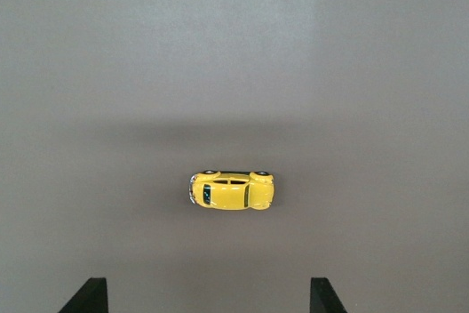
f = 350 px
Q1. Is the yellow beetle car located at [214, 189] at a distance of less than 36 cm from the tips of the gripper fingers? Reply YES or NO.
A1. YES

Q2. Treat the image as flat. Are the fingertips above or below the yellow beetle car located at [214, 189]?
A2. below

